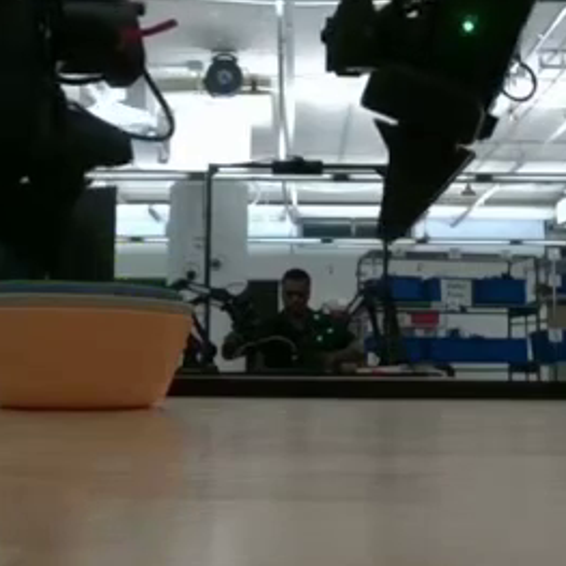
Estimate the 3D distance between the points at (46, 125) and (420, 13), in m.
0.291
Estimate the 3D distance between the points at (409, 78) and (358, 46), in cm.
6.7
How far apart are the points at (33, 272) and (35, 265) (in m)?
0.006
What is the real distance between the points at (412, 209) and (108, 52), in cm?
28.9
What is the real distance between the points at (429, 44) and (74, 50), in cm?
28.4
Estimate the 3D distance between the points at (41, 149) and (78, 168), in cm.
4.9
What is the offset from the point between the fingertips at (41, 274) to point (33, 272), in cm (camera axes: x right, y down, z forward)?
-1.0, -0.2, 0.8
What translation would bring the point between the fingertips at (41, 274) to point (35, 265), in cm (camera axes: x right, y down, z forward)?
-0.9, -0.7, 0.9
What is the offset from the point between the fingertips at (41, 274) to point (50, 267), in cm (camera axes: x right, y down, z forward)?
1.2, -0.5, -1.4
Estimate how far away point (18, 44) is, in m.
0.514
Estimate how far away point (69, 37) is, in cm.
53.6
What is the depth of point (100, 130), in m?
0.493
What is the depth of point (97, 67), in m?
0.563
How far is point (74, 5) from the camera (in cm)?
54.4
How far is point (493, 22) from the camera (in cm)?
40.0
